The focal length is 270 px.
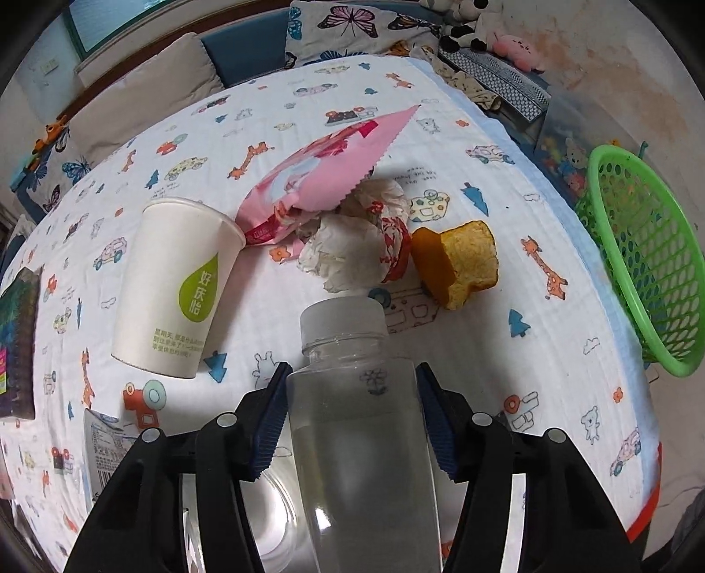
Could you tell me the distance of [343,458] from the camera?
8.6 centimetres

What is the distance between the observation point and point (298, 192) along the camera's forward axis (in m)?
0.090

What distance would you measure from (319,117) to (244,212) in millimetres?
159

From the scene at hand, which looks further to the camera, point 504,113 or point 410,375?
point 504,113

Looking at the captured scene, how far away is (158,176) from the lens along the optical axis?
0.213 metres

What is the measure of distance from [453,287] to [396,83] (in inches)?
11.54

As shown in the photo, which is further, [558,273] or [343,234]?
[558,273]

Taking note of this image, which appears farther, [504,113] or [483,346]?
[504,113]

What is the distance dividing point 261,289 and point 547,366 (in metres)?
0.186

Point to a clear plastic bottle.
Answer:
[359, 423]

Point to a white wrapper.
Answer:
(104, 445)

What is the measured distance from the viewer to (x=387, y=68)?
0.278 meters

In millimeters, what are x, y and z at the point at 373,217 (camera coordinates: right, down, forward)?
(10, -36, 116)

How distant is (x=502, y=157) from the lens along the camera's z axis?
199mm

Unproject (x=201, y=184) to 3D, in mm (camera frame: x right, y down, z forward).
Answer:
(-133, -102, 199)

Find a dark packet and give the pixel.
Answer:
(18, 348)

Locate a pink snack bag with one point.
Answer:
(326, 176)

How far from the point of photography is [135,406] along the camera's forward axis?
0.132 metres

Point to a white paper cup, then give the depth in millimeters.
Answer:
(176,287), 108 millimeters

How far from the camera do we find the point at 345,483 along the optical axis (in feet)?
0.269

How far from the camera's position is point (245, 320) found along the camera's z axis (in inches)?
6.00

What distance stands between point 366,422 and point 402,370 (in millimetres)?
25
